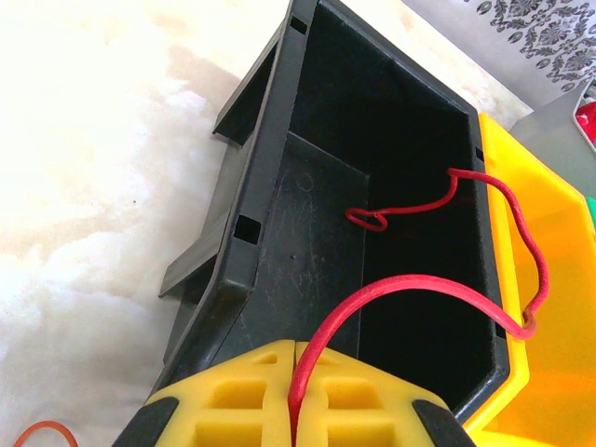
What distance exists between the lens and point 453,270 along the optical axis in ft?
0.55

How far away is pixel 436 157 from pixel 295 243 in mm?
91

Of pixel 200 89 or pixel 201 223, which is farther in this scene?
pixel 200 89

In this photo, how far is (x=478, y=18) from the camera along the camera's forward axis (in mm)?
405

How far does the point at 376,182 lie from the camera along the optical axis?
24.2cm

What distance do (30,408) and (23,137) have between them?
0.10m

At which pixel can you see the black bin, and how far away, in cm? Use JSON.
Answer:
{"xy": [307, 214], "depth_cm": 21.1}

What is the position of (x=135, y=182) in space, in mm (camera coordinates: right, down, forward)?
(-71, -20, 167)

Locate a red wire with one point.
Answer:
[419,284]

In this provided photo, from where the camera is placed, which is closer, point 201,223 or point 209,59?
point 201,223

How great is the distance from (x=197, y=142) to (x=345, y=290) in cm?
11.4

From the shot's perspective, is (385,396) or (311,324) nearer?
(385,396)

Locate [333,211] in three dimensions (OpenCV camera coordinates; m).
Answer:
(0.026, -0.009, 0.223)

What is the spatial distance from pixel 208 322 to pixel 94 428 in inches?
3.03

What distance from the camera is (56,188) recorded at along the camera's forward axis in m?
0.15

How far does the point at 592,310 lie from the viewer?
21.7cm

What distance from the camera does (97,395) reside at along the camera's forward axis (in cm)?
13.2

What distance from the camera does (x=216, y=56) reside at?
219 millimetres

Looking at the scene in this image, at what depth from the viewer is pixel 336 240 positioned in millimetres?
217
